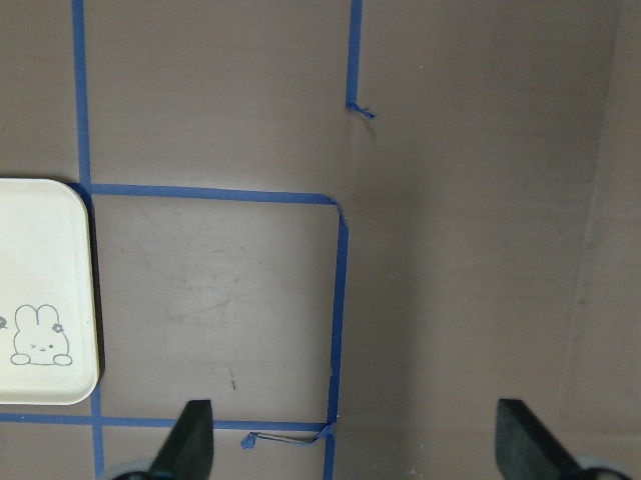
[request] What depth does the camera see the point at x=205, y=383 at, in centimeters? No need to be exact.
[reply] 47 cm.
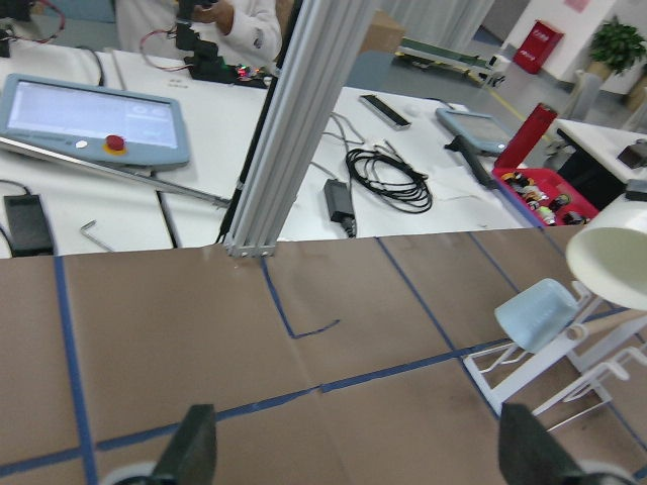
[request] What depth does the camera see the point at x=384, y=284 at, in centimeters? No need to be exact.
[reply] 73 cm.
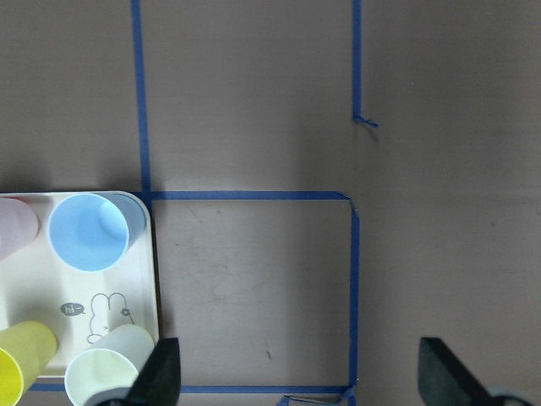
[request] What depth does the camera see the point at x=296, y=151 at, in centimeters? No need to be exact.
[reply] 44 cm.
